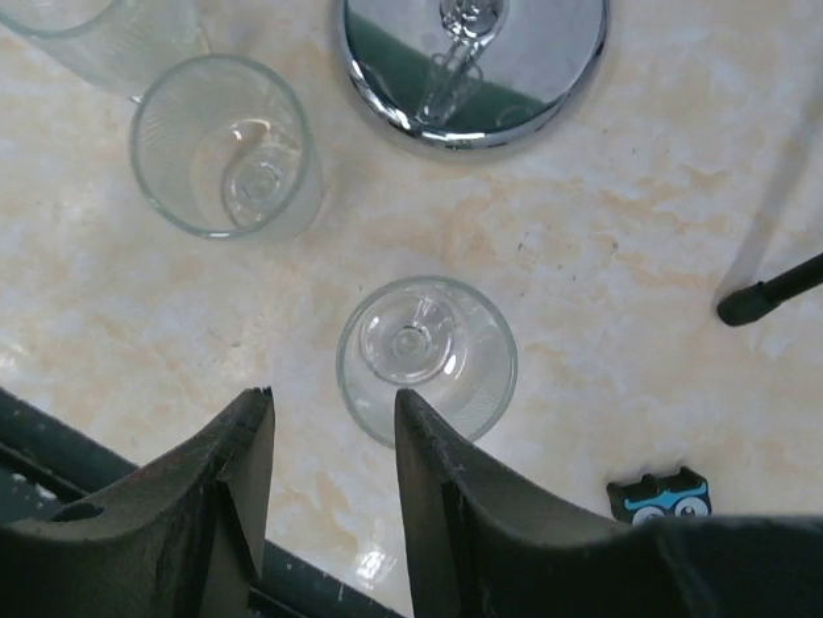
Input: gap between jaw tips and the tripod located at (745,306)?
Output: About 10.4 in.
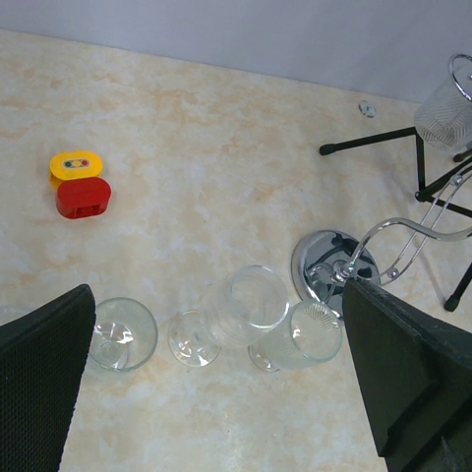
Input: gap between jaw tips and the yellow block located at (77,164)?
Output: About 17.0 in.
